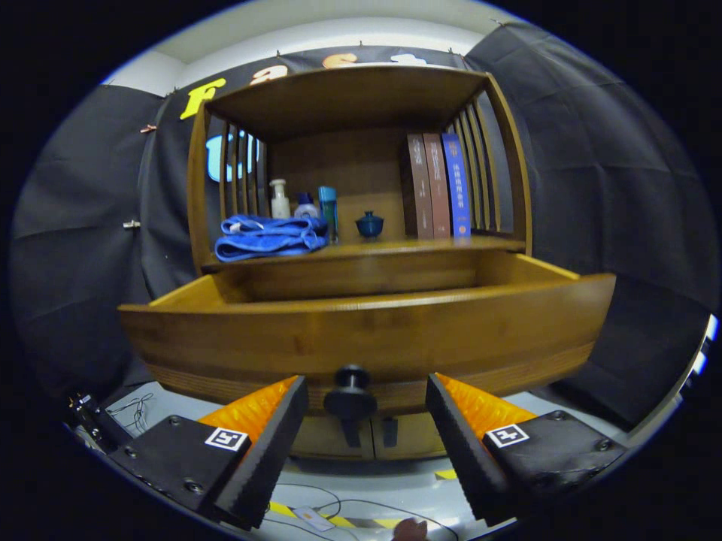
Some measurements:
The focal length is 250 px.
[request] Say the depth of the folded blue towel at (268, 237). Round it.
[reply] The distance between the lens and the folded blue towel at (268, 237) is 0.37 meters.
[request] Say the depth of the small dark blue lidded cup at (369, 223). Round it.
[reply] The distance between the lens and the small dark blue lidded cup at (369, 223) is 0.56 meters.
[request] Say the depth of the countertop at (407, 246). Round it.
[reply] The distance between the lens and the countertop at (407, 246) is 0.36 meters.
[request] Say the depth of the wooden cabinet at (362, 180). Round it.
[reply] The distance between the lens and the wooden cabinet at (362, 180) is 0.65 meters.
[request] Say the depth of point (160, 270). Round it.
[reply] The distance between the lens and point (160, 270) is 1.00 meters.
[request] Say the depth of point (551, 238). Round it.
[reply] The distance between the lens and point (551, 238) is 0.75 meters.
